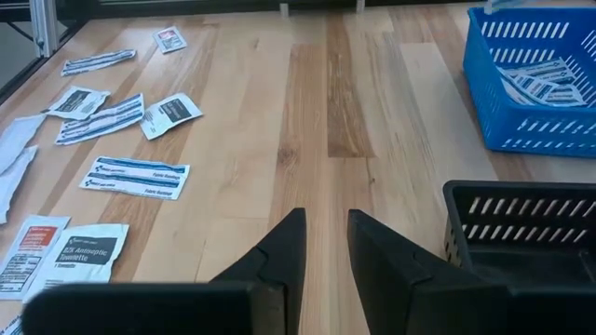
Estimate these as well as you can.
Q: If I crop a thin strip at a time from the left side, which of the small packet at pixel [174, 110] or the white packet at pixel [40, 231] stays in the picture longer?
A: the small packet
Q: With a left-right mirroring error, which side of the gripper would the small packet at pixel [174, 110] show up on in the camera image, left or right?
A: right
